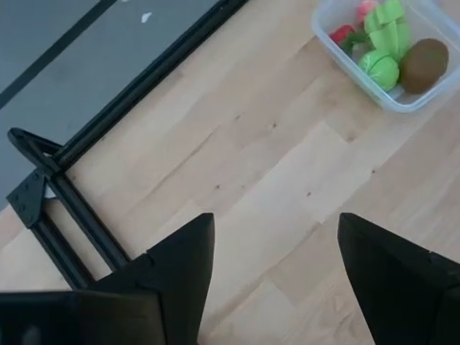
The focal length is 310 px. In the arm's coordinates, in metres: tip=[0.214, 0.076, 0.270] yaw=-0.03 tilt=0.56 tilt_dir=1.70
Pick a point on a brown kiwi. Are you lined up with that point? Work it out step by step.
Brown kiwi: pixel (422, 63)
Where the gripper would land: (284, 237)
Offset right in the image ~ 0.164 m
Offset up in the image ~ 0.193 m
Image right, in the arm's axes = (cos(yaw), sin(yaw)) = (cos(-0.03), sin(-0.03)) = (1.000, -0.030)
Image up, in the arm's axes = (-sin(yaw), cos(yaw)) = (0.030, 1.000)
Move = offset right * image right + offset up * image up = 0.164 * (1.000, -0.030) + 0.193 * (0.030, 1.000) = (0.170, 0.188) m
New position = tip + move = (0.214, 0.076) + (0.170, 0.188) = (0.384, 0.264) m
Distance to move = sqrt(0.170**2 + 0.188**2) = 0.253 m
Lined up (within 0.02 m)? 0.253 >= 0.02, so no
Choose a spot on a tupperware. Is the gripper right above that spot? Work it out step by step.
Tupperware: pixel (392, 53)
Where the gripper would land: (284, 237)
Offset right in the image ~ 0.137 m
Offset up in the image ~ 0.216 m
Image right, in the arm's axes = (cos(yaw), sin(yaw)) = (cos(-0.03), sin(-0.03)) = (1.000, -0.030)
Image up, in the arm's axes = (-sin(yaw), cos(yaw)) = (0.030, 1.000)
Move = offset right * image right + offset up * image up = 0.137 * (1.000, -0.030) + 0.216 * (0.030, 1.000) = (0.143, 0.212) m
New position = tip + move = (0.214, 0.076) + (0.143, 0.212) = (0.357, 0.288) m
Distance to move = sqrt(0.143**2 + 0.212**2) = 0.256 m
Lined up (within 0.02 m)? 0.256 >= 0.02, so no
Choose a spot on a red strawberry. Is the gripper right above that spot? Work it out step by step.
Red strawberry: pixel (342, 36)
Where the gripper would land: (284, 237)
Offset right in the image ~ 0.081 m
Offset up in the image ~ 0.252 m
Image right, in the arm's axes = (cos(yaw), sin(yaw)) = (cos(-0.03), sin(-0.03)) = (1.000, -0.030)
Image up, in the arm's axes = (-sin(yaw), cos(yaw)) = (0.030, 1.000)
Move = offset right * image right + offset up * image up = 0.081 * (1.000, -0.030) + 0.252 * (0.030, 1.000) = (0.089, 0.250) m
New position = tip + move = (0.214, 0.076) + (0.089, 0.250) = (0.303, 0.326) m
Distance to move = sqrt(0.089**2 + 0.250**2) = 0.265 m
Lined up (within 0.02 m)? 0.265 >= 0.02, so no
